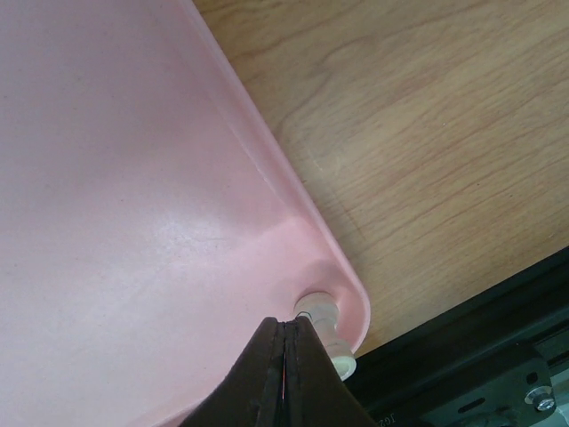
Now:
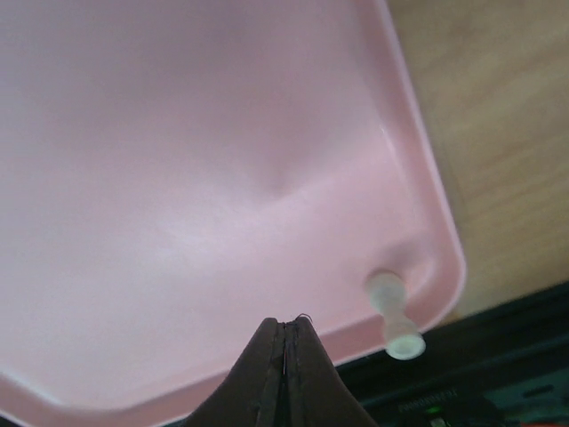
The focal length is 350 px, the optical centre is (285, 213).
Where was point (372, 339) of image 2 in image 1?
hidden
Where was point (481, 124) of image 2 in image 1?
[361, 157]
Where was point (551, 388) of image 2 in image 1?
[485, 397]
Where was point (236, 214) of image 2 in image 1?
[127, 268]
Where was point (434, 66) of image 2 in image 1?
[302, 105]
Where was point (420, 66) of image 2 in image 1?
[289, 106]
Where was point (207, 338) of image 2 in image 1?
[122, 397]
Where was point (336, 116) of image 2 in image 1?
[211, 161]
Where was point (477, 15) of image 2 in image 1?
[334, 56]
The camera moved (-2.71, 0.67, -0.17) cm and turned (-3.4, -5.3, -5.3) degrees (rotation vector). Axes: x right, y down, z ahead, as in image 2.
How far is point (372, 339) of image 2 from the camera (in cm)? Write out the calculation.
Match in image 1: hidden, so can't triangulate
Depth by eye: about 15.6 cm
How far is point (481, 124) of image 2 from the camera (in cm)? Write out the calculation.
Match in image 1: (361, 157)
Lens distortion: small
Corrected for the turn = (361, 157) rotated by (3.4, 5.3, 5.3) degrees = (403, 143)
Disparity in x = 403 - 481 = -78 px
Pixels from centre = 403 - 285 = 118 px
Depth = (focal length * move right - pixels from centre * move ahead) / disparity = (350 * (-2.71) - 118 * (-0.17)) / (-78) = (-948.5 - (-20.06)) / (-78) = -928.44 / (-78) = 11.9 cm
